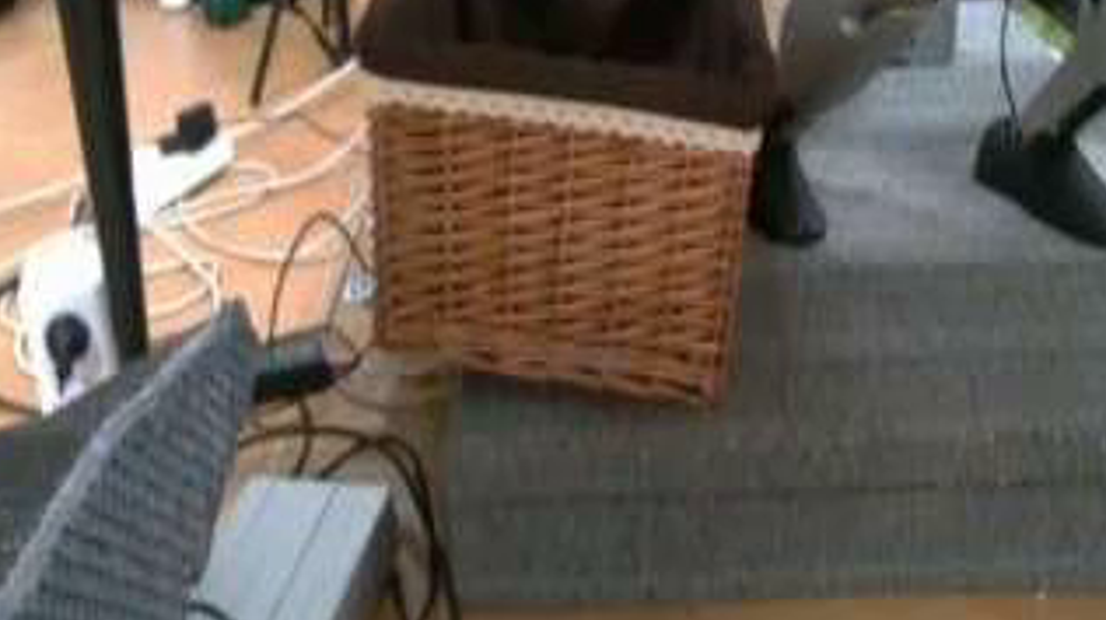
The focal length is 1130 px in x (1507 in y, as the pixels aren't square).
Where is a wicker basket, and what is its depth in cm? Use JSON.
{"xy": [561, 190], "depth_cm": 87.0}
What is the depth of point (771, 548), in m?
0.918
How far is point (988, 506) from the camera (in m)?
0.911
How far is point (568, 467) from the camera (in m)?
0.891
